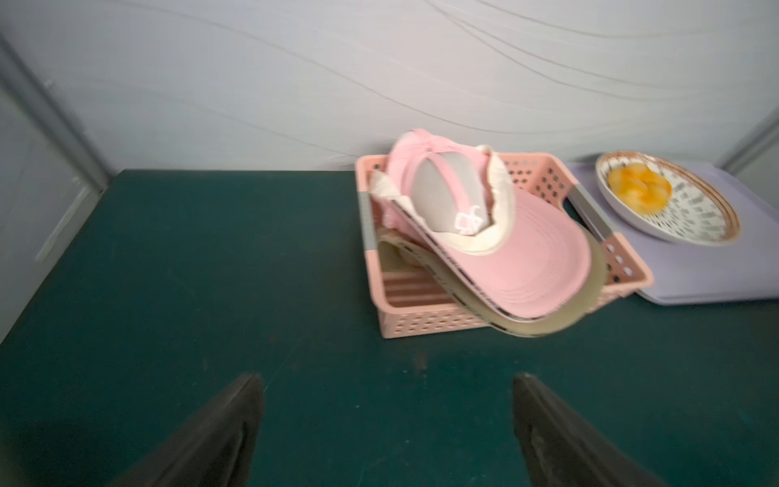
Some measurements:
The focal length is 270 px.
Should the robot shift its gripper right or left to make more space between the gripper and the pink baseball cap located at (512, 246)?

left

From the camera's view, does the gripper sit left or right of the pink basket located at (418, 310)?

left

